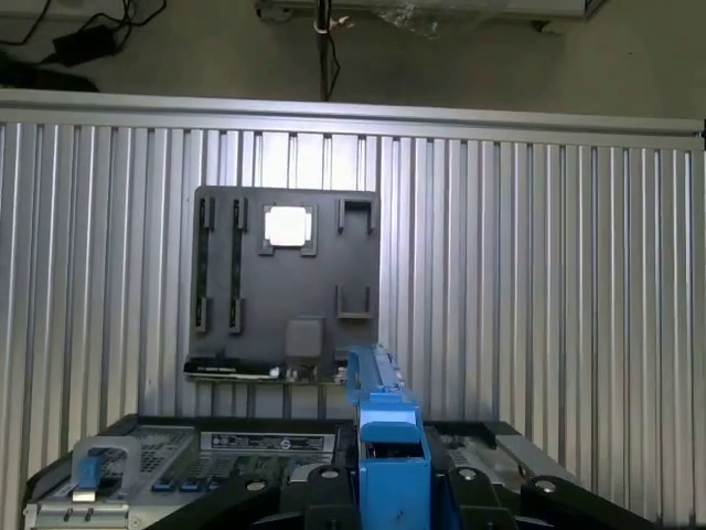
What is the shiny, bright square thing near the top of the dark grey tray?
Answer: It looks like a processor chip sitting in a holder.
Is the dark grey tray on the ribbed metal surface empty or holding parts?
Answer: It is holding parts, including a shiny square piece and some long thin strips.
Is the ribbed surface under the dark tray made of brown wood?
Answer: No, the ribbed surface is silver-coloured and looks like metal.
Which is nearer to the camera, would you say: pixel <649, 92> or the small square silver chip @ <288, 226>?
Answer: The small square silver chip @ <288, 226>
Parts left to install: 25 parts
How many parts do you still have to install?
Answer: 25 parts
